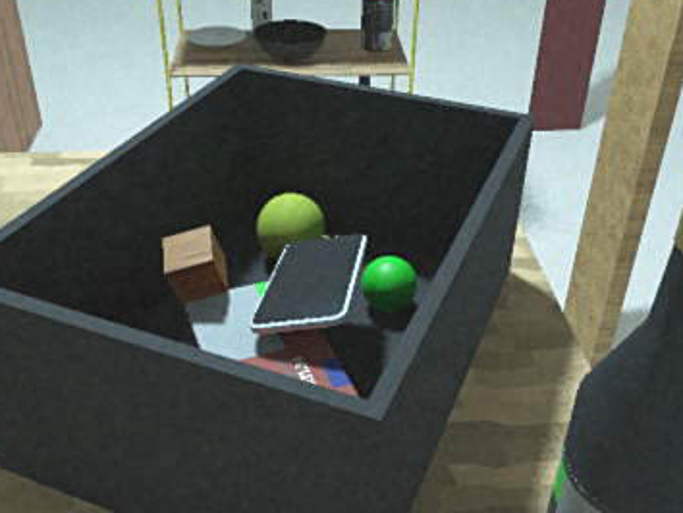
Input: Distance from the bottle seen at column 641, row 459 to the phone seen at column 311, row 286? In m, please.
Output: Approximately 0.315 m
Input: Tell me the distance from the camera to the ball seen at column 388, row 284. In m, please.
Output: Approximately 0.712 m
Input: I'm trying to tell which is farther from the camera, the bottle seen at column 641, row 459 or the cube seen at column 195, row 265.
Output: The cube
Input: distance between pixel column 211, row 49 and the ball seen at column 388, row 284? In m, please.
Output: Approximately 1.397 m
